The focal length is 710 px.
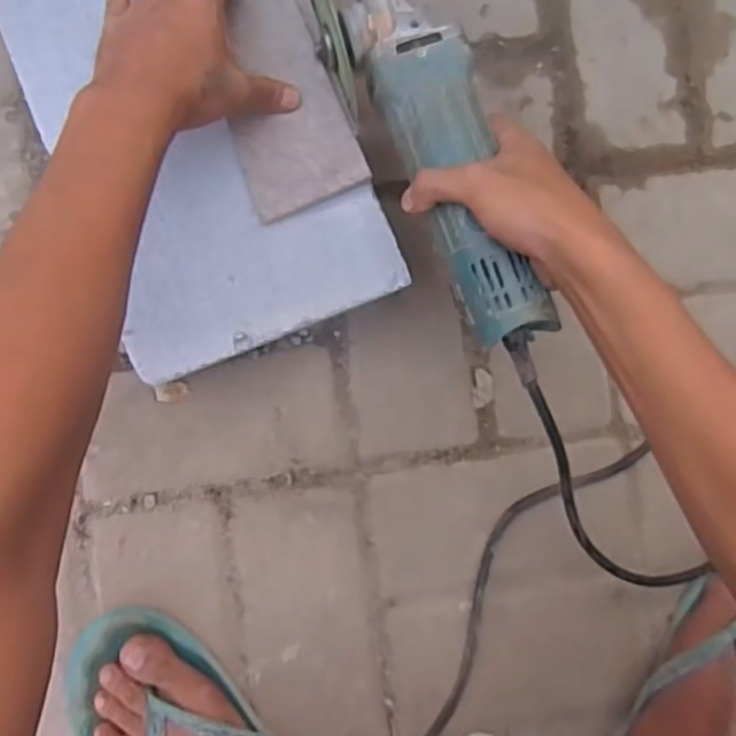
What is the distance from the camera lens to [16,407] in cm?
24.0

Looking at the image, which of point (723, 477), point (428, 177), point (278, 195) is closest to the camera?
point (723, 477)

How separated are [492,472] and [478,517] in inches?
1.40

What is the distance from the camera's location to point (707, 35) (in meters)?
0.562

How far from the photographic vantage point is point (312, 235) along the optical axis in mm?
474

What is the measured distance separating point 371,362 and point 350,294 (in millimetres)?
91

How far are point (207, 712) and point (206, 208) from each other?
352mm

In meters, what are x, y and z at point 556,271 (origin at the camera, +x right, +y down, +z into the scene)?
(0.104, -0.055, 0.390)

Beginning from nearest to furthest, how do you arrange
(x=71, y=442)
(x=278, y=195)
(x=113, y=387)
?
(x=71, y=442) → (x=278, y=195) → (x=113, y=387)

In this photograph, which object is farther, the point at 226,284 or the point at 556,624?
the point at 556,624

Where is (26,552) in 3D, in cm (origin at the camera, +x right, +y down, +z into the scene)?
(-11.3, 6.0, 24.1)

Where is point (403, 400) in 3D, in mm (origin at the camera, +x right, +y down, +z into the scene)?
(27, 22, 562)

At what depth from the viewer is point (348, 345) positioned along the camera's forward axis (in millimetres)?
557

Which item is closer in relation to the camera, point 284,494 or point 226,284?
point 226,284

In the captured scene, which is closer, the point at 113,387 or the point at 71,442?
the point at 71,442

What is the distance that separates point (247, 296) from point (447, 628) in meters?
0.300

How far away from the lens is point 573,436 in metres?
0.575

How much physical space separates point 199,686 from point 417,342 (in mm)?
292

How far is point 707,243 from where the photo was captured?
0.577 m

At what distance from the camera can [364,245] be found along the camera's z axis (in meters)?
0.480

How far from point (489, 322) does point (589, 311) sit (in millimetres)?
60

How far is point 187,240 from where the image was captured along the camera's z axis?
0.470 m

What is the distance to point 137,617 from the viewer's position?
53.7cm
